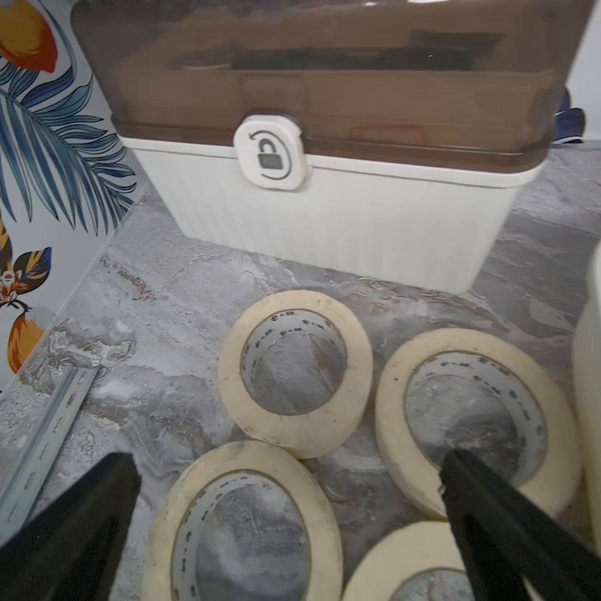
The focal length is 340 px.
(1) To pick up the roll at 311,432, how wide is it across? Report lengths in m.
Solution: About 0.115 m, judging by the image.
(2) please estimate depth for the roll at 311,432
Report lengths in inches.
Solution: It's about 8.5 in away.
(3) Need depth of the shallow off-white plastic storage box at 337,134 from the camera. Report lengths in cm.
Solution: Estimated at 22.0 cm.
